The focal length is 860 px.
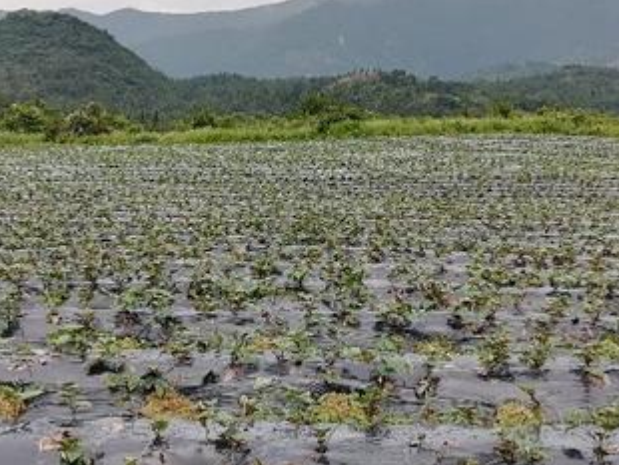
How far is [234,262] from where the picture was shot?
1242cm

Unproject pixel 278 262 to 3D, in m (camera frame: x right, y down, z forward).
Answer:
(-0.46, 0.42, 12.54)

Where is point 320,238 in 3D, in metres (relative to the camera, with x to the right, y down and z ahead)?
(0.17, 0.08, 14.38)

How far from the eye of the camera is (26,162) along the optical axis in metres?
30.3

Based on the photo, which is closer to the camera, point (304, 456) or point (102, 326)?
point (304, 456)

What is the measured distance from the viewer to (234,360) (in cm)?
776

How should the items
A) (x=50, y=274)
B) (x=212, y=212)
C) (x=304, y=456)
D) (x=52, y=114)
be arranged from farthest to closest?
(x=52, y=114), (x=212, y=212), (x=50, y=274), (x=304, y=456)

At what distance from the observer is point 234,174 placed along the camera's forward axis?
25.4m

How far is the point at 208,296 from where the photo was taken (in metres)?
10.3

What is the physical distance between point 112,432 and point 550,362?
13.1 feet

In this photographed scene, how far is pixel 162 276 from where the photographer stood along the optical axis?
1140 cm

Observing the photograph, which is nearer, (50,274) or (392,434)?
(392,434)

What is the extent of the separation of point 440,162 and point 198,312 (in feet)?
66.6

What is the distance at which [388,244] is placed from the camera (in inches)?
547

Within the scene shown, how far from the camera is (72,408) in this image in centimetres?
687

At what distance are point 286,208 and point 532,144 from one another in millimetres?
22806

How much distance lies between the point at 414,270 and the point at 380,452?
592 centimetres

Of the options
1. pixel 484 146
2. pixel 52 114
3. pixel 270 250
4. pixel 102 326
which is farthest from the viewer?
pixel 52 114

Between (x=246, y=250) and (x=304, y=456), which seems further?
(x=246, y=250)

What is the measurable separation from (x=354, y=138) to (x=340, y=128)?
152 cm

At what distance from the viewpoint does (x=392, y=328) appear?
918 cm

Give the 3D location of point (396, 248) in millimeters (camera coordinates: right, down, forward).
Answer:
(1361, 236, 13646)

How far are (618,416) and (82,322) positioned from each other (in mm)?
5295
